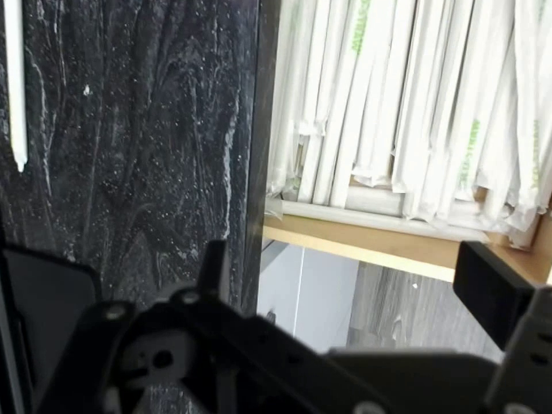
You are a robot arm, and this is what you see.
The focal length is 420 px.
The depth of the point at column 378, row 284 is 126.4 cm.
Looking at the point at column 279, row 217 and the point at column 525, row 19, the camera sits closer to the point at column 525, row 19.
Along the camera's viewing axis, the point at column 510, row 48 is 34.1 cm out.
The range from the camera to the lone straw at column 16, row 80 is 35.2 cm.
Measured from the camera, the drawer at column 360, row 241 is 39.8 cm away.
